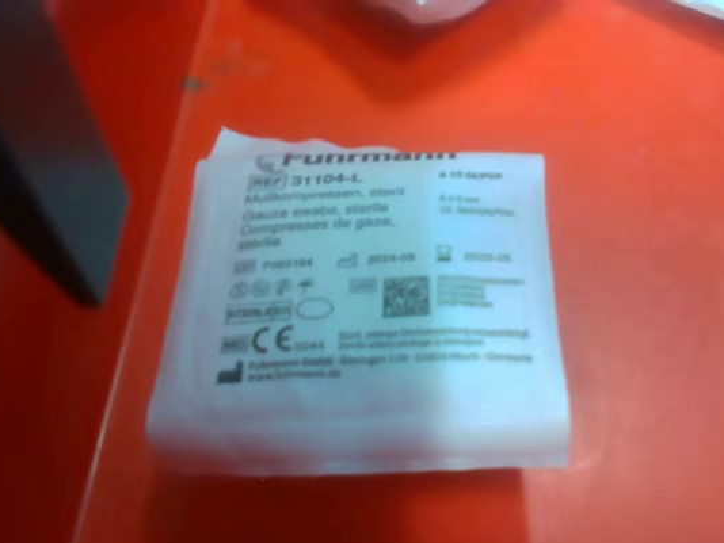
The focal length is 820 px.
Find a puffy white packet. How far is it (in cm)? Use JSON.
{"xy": [387, 341], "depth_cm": 14.1}
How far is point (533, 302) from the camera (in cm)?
14.5
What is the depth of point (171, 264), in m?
0.188
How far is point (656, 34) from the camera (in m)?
0.234
